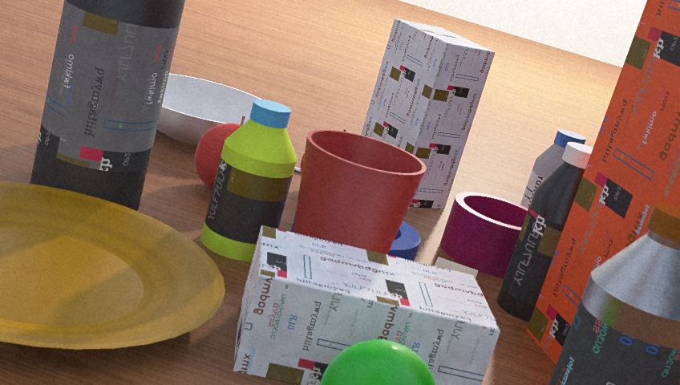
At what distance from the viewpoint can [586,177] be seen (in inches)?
29.21

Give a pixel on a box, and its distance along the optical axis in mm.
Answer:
(353, 305), 590 mm

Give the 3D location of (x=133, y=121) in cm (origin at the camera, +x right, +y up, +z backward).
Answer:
(-15.7, 5.4, -75.0)

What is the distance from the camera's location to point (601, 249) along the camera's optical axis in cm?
70.9

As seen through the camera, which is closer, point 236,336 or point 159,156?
point 236,336

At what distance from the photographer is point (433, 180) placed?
1.022 meters

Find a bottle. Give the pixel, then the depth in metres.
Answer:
(250,182), 0.745 metres

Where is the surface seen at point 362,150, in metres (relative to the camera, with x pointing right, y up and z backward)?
(0.018, 0.033, -0.767)

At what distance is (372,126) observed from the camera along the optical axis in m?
1.056

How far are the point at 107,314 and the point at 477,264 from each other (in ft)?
1.263

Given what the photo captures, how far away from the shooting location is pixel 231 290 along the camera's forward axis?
0.708 meters

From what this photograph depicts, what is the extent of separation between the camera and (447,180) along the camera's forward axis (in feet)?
3.384

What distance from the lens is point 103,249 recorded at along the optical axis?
27.76 inches

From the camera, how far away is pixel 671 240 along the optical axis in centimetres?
55.1

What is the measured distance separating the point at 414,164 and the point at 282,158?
10.0cm

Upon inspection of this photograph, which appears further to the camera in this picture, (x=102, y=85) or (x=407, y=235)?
(x=407, y=235)

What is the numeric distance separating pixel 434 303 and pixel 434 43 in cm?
42.6

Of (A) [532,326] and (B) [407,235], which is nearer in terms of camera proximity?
(A) [532,326]

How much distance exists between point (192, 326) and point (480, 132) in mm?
944
